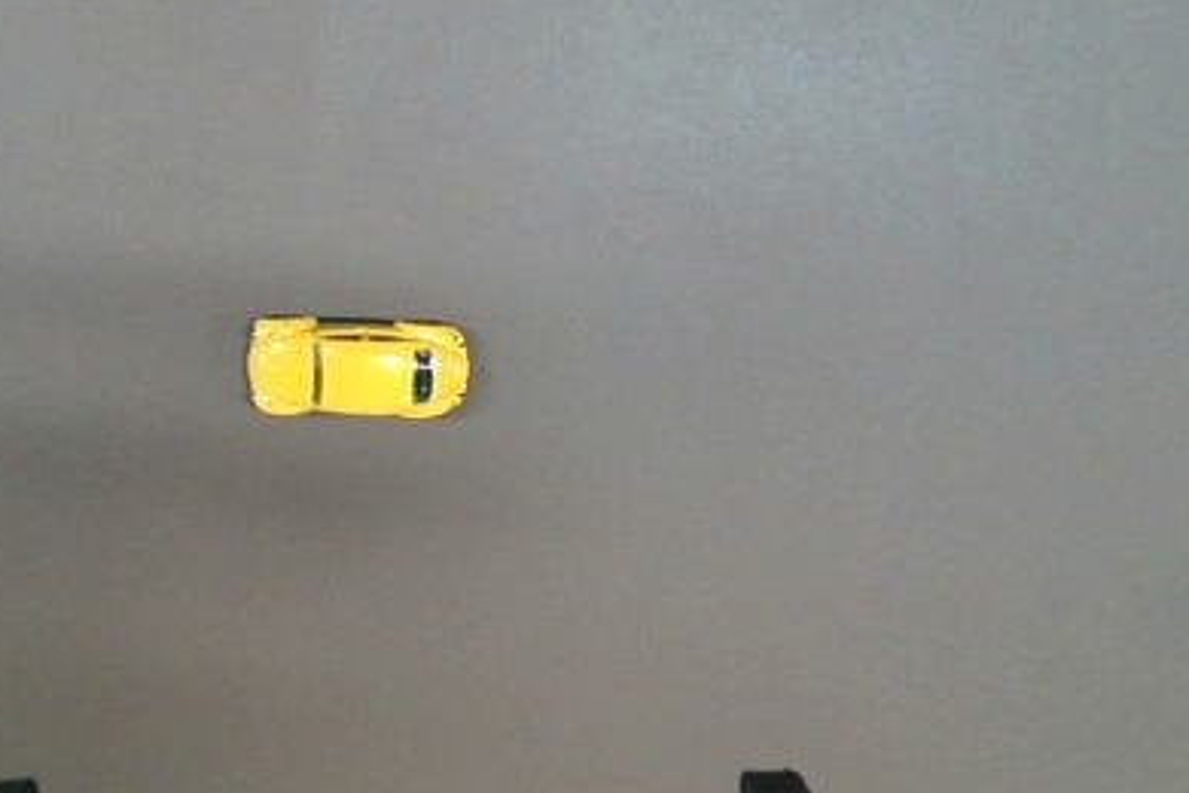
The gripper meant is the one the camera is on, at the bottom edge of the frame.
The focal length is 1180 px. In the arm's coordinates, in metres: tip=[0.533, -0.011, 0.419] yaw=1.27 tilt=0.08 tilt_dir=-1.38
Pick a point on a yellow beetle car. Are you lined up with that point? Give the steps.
Yellow beetle car: at (315, 364)
Going straight down, the gripper lands at: (502, 351)
Error right in the picture ≈ -0.083 m
Error up in the picture ≈ 0.001 m
Picture right, in the arm's axes = (cos(yaw), sin(yaw)) = (cos(1.27), sin(1.27)) = (0.296, 0.955)
Picture up, in the arm's axes = (-sin(yaw), cos(yaw)) = (-0.955, 0.296)
Move = error right × picture right + error up × picture up = -0.083 × (0.296, 0.955) + 0.001 × (-0.955, 0.296) = (-0.026, -0.079) m
Target = tip + move = (0.533, -0.011) + (-0.026, -0.079) = (0.507, -0.090) m
Distance to move = √((-0.026)² + (-0.079)²) = 0.083 m
Lined up (within 0.02 m)? 0.083 ≥ 0.02, so no
